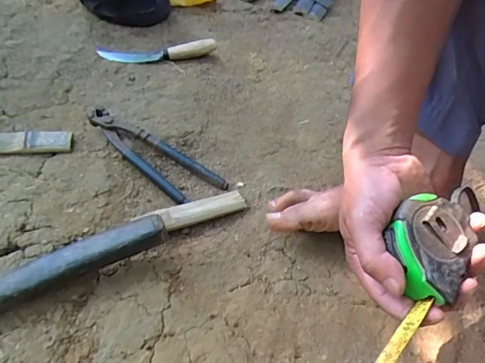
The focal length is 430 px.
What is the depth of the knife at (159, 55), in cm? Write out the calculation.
Edge pixels: (100, 57), (217, 46)
True size parallel to the image plane ≈ 20.5 cm
Size in pixels = √((217 − 100)² + (57 − 46)²) = 118 px
Distance from the camera = focal length × true size ÷ size in pixels = 430 × 20.5 ÷ 118 = 74.7 cm
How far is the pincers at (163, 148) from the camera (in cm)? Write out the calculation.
Edge pixels: (94, 108), (222, 190)
True size parallel to the image plane ≈ 20.6 cm
Size in pixels = √((222 − 94)² + (190 − 108)²) = 152 px
Distance from the camera = focal length × true size ÷ size in pixels = 430 × 20.6 ÷ 152 = 58.3 cm
